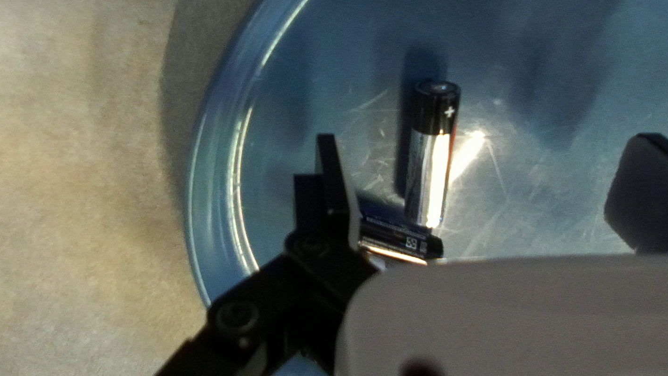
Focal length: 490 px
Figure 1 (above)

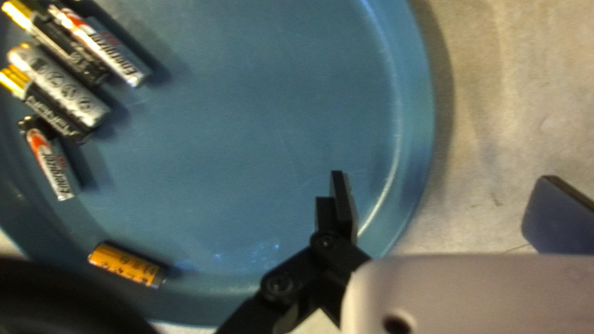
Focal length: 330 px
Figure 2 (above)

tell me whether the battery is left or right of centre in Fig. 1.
right
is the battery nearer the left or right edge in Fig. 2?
left
